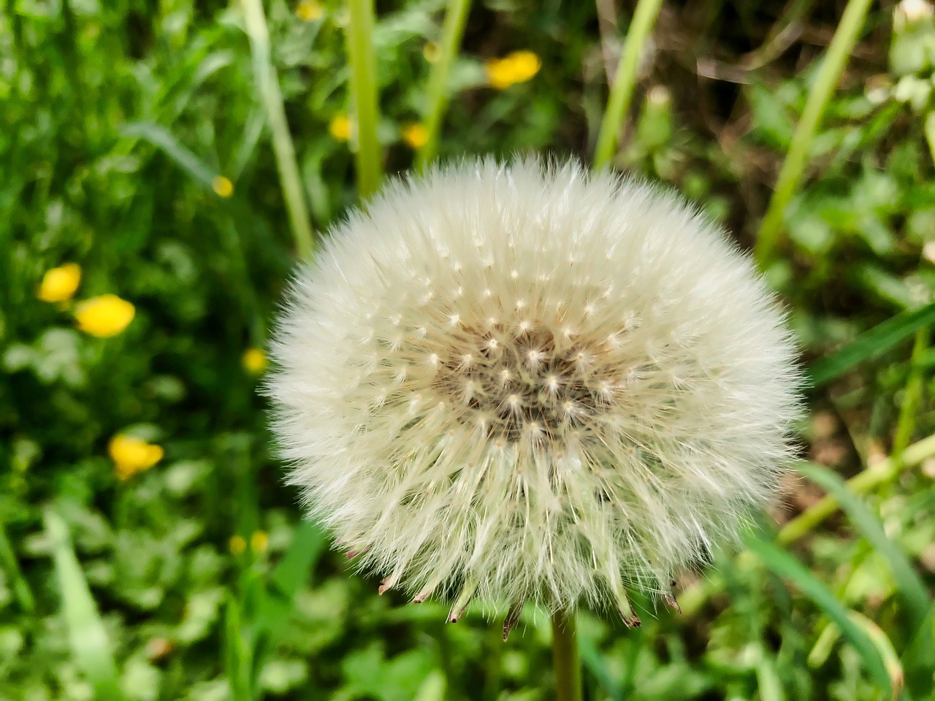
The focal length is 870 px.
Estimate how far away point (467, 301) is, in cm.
20.0
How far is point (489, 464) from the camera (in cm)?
19.0
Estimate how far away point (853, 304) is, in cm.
39.5
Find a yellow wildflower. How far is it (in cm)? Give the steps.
Location: (104, 315)
Endpoints: (75, 318), (136, 312)
Apparent size = √((136 - 75)² + (318 - 312)²) = 61 px
Actual size ≈ 2.1 cm
Depth = focal length · actual size / apparent size = 870 · 2.1 / 61 = 30.0 cm
